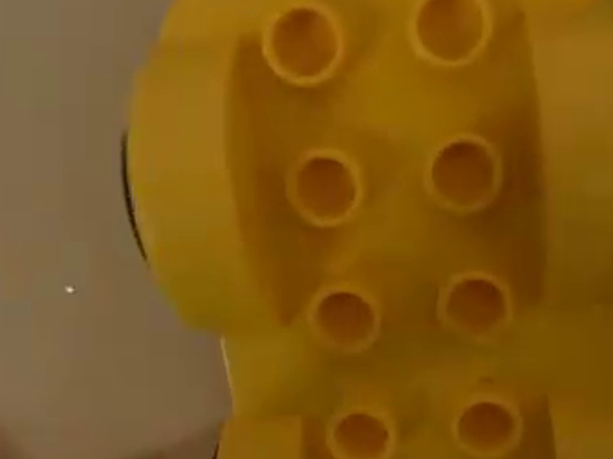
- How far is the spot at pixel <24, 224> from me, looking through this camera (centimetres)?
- 12.1 centimetres.
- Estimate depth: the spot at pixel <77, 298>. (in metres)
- The depth is 0.122 metres.
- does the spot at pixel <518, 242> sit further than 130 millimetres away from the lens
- No
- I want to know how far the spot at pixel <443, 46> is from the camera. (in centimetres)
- Depth: 7.6 centimetres.
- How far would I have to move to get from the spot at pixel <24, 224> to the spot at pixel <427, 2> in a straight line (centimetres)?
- My estimate is 7.6 centimetres.
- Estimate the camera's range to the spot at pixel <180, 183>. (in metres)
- That's 0.074 metres.
